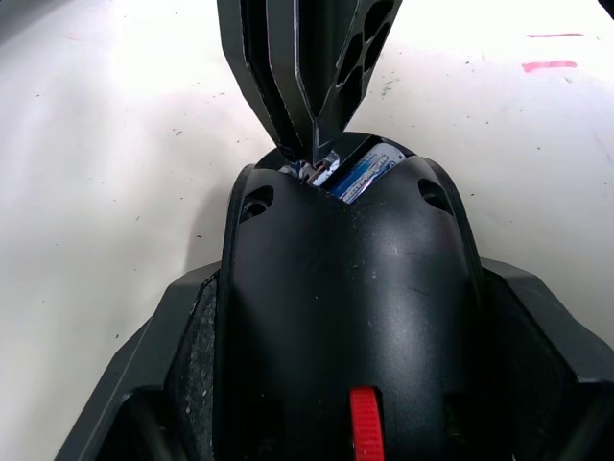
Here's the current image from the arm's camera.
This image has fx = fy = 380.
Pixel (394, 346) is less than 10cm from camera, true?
yes
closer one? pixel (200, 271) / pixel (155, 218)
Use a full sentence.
Between pixel (200, 271) and pixel (155, 218), the lens is nearest to pixel (200, 271).
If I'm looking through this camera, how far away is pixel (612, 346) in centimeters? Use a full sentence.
Seen from the camera, pixel (612, 346) lies at a depth of 9.7cm.
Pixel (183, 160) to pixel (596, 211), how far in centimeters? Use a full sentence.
Measured point to point, pixel (183, 160) and pixel (596, 211) are 13.9cm apart.
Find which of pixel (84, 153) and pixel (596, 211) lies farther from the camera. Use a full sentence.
Of pixel (84, 153) and pixel (596, 211), the one farther from the camera is pixel (84, 153).
